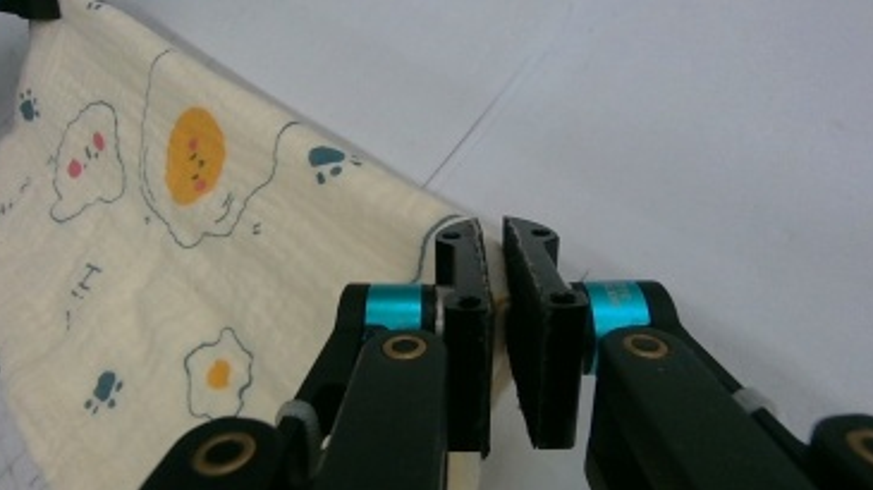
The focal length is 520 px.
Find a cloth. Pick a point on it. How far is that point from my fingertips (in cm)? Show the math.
Where the fingertips would meet: at (478, 275), depth: about 11.2 cm
Cloth: at (156, 235), depth: about 20.7 cm
Ahead = object depth - fingertip depth = 20.7 - 11.2 = 9.5 cm
Right of the fingertips: about -12.1 cm
Down from the fingertips: about -1.1 cm
Distance = sqrt(ahead^2 + right^2 + down^2) = sqrt(9.5^2 + (-12.1)^2 + (-1.1)^2) = 15.4 cm
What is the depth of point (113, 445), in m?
0.168
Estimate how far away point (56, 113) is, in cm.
25.2
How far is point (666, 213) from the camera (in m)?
0.137
